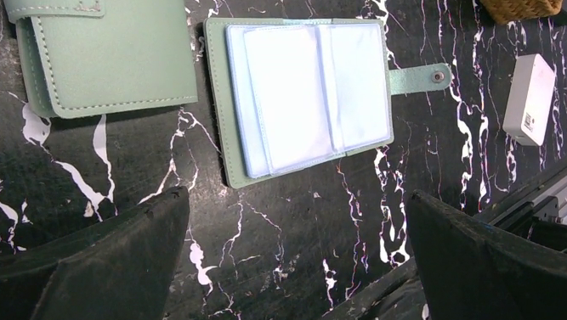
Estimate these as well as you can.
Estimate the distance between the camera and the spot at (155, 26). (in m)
0.178 m.
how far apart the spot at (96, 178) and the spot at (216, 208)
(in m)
0.070 m.
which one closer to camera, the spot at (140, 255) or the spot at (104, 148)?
The spot at (140, 255).
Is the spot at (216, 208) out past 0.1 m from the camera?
Yep.
